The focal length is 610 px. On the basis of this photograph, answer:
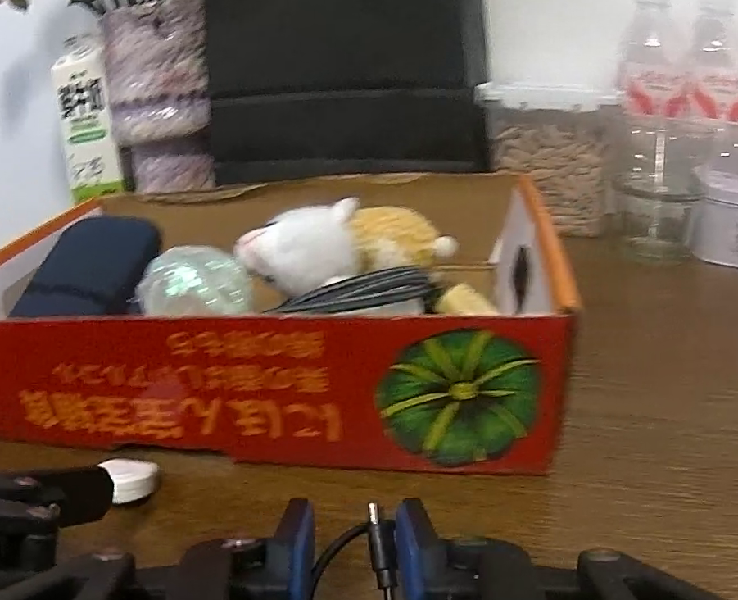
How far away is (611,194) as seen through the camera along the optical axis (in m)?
0.46

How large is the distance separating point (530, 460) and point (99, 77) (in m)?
0.62

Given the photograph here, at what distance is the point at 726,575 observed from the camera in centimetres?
16.7

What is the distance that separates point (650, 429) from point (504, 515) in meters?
0.09

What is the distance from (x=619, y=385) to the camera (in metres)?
0.28

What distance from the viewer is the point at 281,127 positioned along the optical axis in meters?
0.54

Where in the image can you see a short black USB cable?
(377,544)

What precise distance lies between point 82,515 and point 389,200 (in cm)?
29.9

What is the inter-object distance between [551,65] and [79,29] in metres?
0.59

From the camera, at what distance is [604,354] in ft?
1.02

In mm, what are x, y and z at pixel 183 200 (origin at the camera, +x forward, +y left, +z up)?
(440, 138, 77)

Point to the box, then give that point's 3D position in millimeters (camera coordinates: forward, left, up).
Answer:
(232, 401), at (230, 53, -39)

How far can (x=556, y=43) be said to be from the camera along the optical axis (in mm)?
534

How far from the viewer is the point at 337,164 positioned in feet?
1.76

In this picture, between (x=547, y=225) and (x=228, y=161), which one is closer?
(x=547, y=225)

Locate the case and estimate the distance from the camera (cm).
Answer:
(129, 480), 21.8 cm

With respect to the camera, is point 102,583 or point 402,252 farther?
point 402,252

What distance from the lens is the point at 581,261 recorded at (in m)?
0.44

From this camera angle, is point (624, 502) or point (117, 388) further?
point (117, 388)

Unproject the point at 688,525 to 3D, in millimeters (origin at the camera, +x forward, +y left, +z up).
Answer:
(192, -119, -80)
